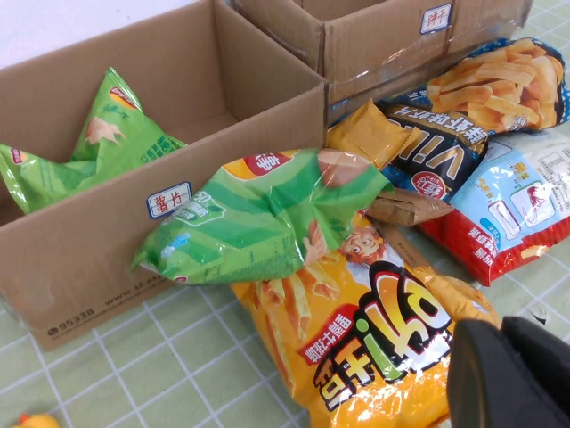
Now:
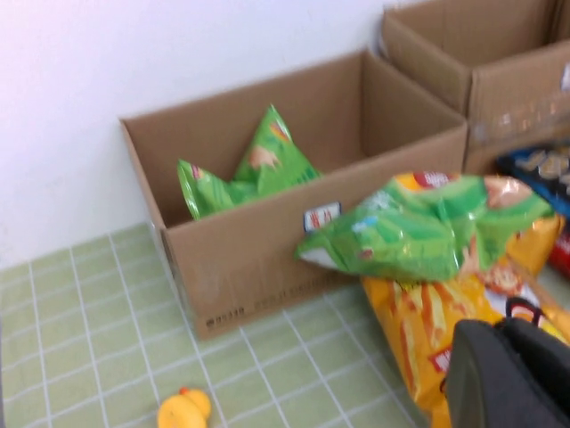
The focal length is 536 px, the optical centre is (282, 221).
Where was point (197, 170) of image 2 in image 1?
[19, 155]
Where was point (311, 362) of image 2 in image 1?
[176, 359]
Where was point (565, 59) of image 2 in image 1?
[421, 5]
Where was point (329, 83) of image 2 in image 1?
[178, 36]
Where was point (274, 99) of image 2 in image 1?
[114, 60]
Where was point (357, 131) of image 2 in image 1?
[218, 88]
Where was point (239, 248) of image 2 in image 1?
[70, 247]
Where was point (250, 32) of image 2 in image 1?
out of view
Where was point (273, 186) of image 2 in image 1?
[117, 164]
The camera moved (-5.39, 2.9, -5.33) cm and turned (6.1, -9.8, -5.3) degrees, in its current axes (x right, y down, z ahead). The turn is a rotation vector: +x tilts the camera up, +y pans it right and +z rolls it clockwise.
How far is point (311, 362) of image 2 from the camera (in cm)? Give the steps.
Same point in image 1: (176, 359)
Lens distortion: small
Without the rotation = (176, 359) rotated by (-6.1, 9.8, 5.3) degrees = (252, 412)
Disparity in x = 252 − 311 = -59 px
Pixels from centre = 252 − 282 = -30 px
Depth = (focal length × move right − pixels from centre × move ahead) / disparity = (536 × (-5.39) − (-30) × (-5.33)) / (-59) = (-2889.04 − 159.9) / (-59) = -3048.94 / (-59) = 51.7 cm
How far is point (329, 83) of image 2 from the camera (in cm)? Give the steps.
Same point in image 1: (178, 36)
Lens distortion: small
Without the rotation = (178, 36) rotated by (-6.1, 9.8, 5.3) degrees = (287, 96)
Disparity in x = 287 − 329 = -42 px
Pixels from centre = 287 − 282 = 5 px
Depth = (focal length × move right − pixels from centre × move ahead) / disparity = (536 × (-5.39) − 5 × (-5.33)) / (-42) = (-2889.04 − (-26.65)) / (-42) = -2862.39 / (-42) = 68.2 cm
